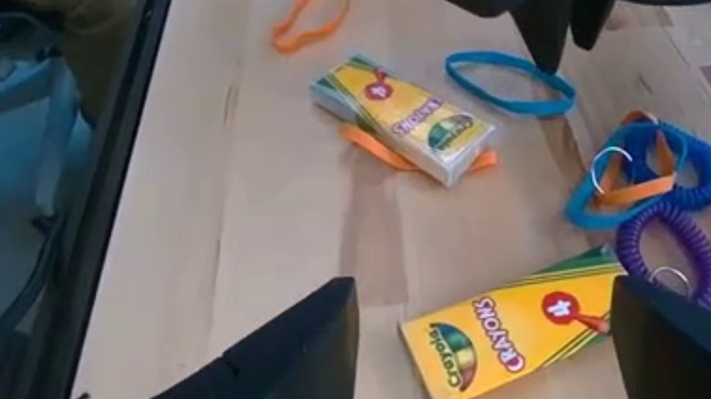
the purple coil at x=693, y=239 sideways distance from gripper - Right: 0.10 m.
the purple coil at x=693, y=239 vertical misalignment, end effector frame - Down: 0.06 m.
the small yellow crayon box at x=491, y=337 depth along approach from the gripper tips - 0.10 m.
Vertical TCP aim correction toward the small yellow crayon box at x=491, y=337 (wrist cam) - Down.
